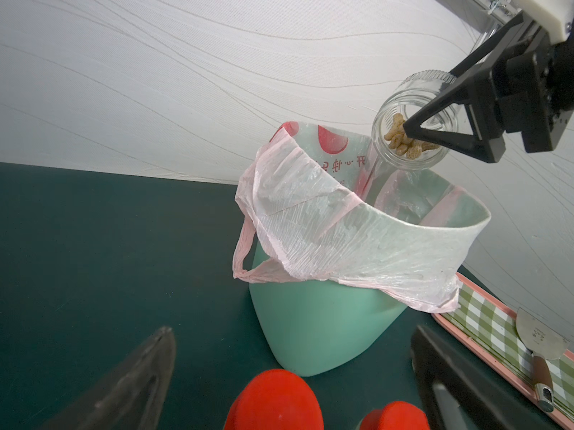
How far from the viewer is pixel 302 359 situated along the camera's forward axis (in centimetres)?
30.0

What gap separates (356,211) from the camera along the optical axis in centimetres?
18.1

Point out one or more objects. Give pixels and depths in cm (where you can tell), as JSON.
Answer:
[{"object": "spatula", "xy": [540, 346], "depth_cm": 48.2}, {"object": "pink tray", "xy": [483, 358], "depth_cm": 42.7}, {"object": "squat clear jar", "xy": [398, 106]}]

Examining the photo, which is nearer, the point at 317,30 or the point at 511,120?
the point at 511,120

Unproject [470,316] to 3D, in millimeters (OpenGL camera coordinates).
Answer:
(388, -200, -509)

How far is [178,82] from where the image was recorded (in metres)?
0.468

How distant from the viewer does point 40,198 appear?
427 mm

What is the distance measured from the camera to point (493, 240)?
668 mm

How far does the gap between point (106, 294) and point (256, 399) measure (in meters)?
0.273

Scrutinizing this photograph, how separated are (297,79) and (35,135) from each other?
0.518 meters

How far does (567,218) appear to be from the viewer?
1.779ft

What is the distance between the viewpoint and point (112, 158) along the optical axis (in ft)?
1.664

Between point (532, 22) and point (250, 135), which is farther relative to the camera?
point (250, 135)

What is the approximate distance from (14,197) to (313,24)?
2.048ft

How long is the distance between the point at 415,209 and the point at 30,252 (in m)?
0.543

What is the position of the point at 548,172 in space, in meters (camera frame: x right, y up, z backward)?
(0.642, 0.098, -0.575)

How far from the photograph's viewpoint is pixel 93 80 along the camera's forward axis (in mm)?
416

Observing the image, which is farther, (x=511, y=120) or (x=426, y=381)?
(x=511, y=120)
